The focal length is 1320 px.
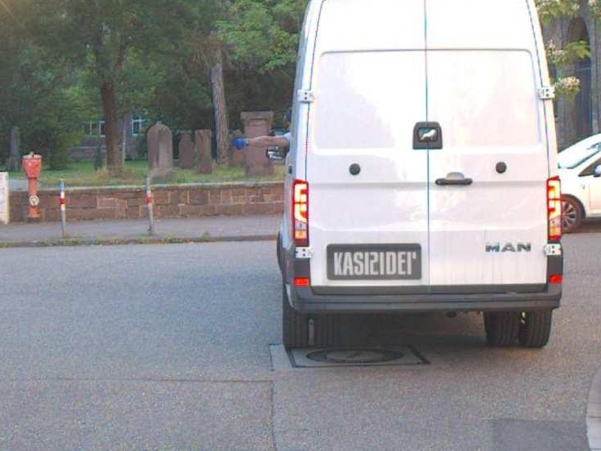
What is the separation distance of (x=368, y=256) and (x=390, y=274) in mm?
193

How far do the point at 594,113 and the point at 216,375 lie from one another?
1401 inches

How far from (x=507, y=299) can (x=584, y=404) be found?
1.06 m

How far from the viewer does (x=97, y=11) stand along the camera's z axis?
1570 inches

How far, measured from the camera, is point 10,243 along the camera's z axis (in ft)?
72.9

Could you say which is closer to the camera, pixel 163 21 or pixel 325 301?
pixel 325 301

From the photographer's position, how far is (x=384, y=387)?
8573 millimetres

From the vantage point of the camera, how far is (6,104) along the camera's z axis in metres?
67.6

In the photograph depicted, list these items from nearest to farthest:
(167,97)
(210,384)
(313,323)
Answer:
(210,384), (313,323), (167,97)

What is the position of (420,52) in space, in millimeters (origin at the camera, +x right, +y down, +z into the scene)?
(824, -1134, 9061)

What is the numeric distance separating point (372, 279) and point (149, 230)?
13936 mm

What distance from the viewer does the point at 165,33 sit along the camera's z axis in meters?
40.3

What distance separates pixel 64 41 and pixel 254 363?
3280cm

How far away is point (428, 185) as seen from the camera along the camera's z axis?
905 cm

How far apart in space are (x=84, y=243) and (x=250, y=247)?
3851 millimetres

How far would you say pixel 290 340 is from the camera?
395 inches

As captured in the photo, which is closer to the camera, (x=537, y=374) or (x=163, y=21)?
(x=537, y=374)

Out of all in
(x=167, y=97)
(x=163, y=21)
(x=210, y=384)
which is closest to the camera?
(x=210, y=384)

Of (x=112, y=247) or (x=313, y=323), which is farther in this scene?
(x=112, y=247)

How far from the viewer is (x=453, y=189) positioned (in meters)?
9.08

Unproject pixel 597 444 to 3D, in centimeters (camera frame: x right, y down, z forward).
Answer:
(157, 110, 708)

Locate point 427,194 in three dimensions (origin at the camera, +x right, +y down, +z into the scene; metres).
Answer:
(0.87, -0.20, 9.05)

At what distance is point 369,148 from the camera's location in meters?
9.11
